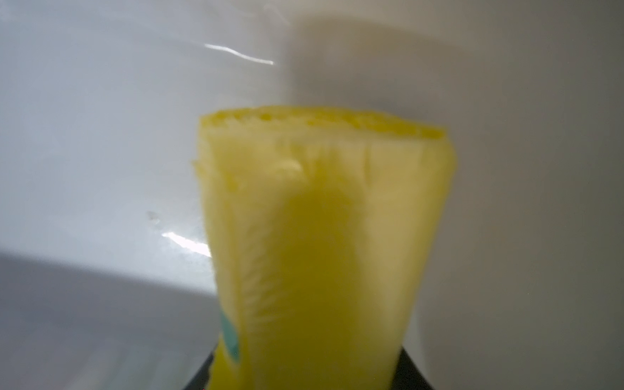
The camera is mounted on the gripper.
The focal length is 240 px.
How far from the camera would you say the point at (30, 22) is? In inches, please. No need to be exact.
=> 3
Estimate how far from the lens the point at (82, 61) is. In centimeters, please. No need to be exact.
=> 7
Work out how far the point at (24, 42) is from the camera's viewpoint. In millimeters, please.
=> 70
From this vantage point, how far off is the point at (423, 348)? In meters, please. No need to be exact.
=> 0.13
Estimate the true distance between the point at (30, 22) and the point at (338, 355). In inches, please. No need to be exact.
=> 5
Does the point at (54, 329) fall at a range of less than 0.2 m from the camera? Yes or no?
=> yes
